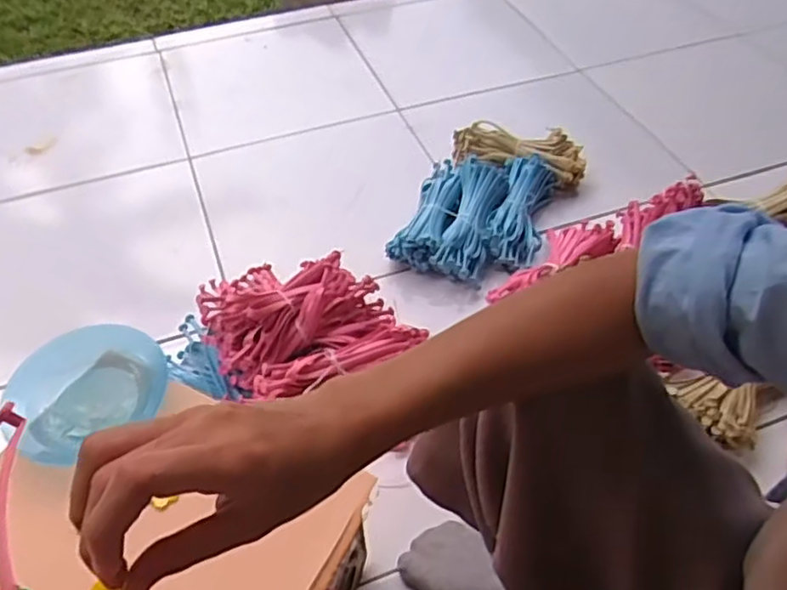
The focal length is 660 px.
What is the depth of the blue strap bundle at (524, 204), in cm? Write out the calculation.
Opposite edges: (535, 155), (507, 270)
Real size ~ 18.3 cm
Size in the image = sqrt((535 - 507)**2 + (270 - 155)**2) = 118 px
Depth = focal length * real size / size in the image = 660 * 18.3 / 118 = 102.4 cm
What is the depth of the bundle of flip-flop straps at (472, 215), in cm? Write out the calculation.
Opposite edges: (489, 162), (454, 279)
Real size ~ 18.4 cm
Size in the image = sqrt((489 - 454)**2 + (279 - 162)**2) = 122 px
Depth = focal length * real size / size in the image = 660 * 18.4 / 122 = 99.5 cm
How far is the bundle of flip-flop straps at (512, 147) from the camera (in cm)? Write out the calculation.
Opposite edges: (454, 131), (586, 166)
Real size ~ 22.8 cm
Size in the image = sqrt((586 - 454)**2 + (166 - 131)**2) = 137 px
Depth = focal length * real size / size in the image = 660 * 22.8 / 137 = 109.8 cm
